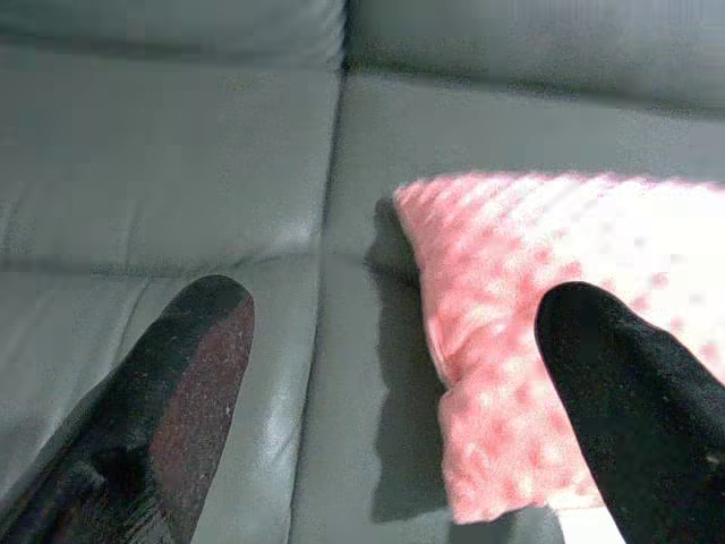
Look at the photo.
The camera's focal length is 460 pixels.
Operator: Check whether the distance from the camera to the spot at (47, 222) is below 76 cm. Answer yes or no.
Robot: Yes.
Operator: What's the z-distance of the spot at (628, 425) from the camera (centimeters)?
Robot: 7.2
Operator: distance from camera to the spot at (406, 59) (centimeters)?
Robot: 54.0
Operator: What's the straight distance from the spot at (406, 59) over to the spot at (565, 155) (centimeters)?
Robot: 21.7
